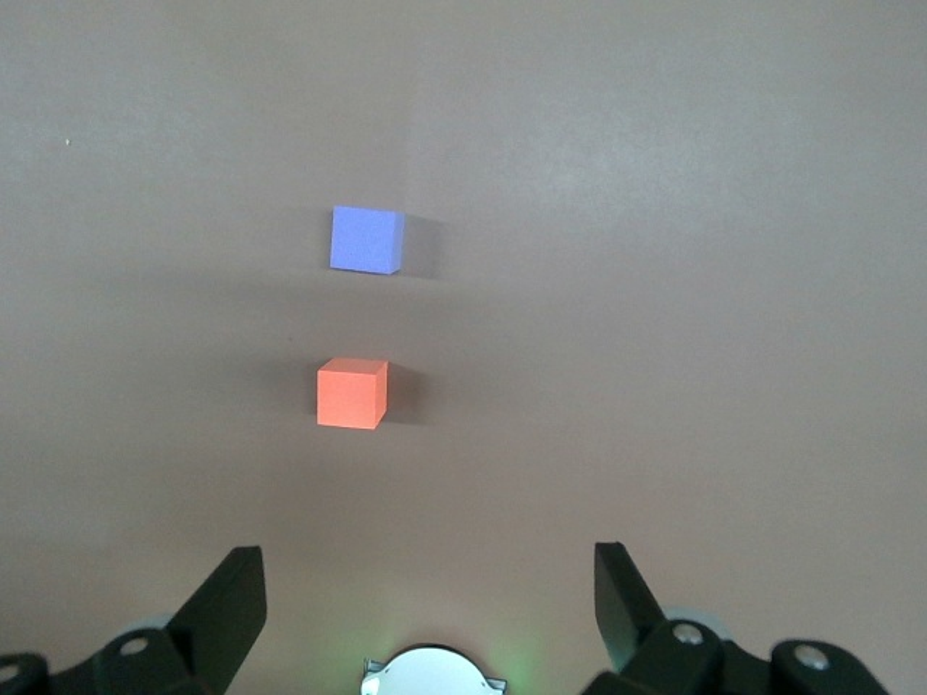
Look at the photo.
Operator: Based on this wrist cam shot, is the orange block seen at (x=352, y=384) left of where the TCP is now?
Robot: yes
Operator: to get to the blue block seen at (x=365, y=235), which way does the gripper go and how far on each axis
Answer in mm. Number only. Count right and up and forward as positive.
Robot: (-84, 126, 401)
Operator: What advance is still needed to bring the fingertips level with the orange block seen at (x=352, y=384)? Answer in mm. Number only.
Robot: 422
